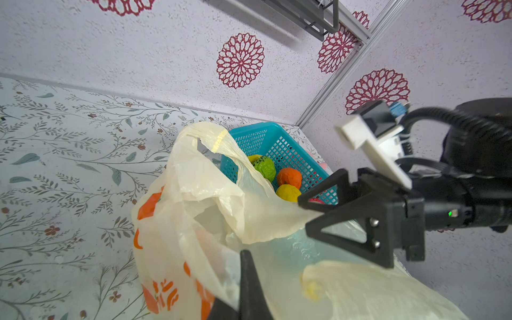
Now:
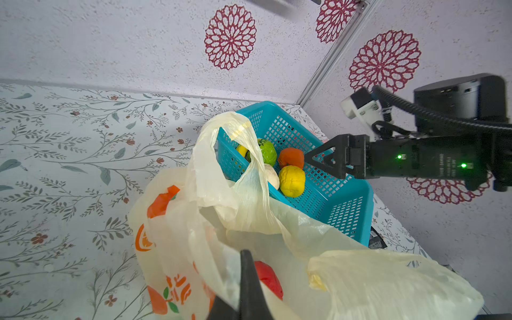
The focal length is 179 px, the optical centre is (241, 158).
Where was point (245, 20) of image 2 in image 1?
[255, 47]
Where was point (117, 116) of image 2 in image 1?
[130, 122]
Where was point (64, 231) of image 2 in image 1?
[75, 225]
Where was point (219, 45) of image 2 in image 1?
[230, 66]
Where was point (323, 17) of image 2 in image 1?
[325, 51]
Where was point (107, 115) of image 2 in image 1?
[121, 119]
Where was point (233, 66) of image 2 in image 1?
[240, 86]
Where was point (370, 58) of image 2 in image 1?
[364, 90]
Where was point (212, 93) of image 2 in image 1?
[219, 108]
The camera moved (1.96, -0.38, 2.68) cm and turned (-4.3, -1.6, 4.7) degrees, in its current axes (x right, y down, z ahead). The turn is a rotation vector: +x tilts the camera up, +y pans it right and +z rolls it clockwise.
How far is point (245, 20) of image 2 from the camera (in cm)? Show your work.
In image 1: (255, 47)
Lens distortion: small, but non-square pixels can throw off triangulation
Depth by eye ≈ 52.1 cm
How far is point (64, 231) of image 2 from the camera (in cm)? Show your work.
In image 1: (75, 225)
Lens distortion: small
Corrected for the turn = (75, 225) rotated by (4.3, 1.6, -4.7) degrees = (93, 221)
Parallax in x = 93 - 64 = 29 px
Pixels from centre = 93 - 241 = -148 px
Depth = (focal length * move right - pixels from centre * move ahead) / parallax = (179 * 1.96 - (-148) * 2.68) / 29 = (350.84 - (-396.64)) / 29 = 747.48 / 29 = 25.8 cm
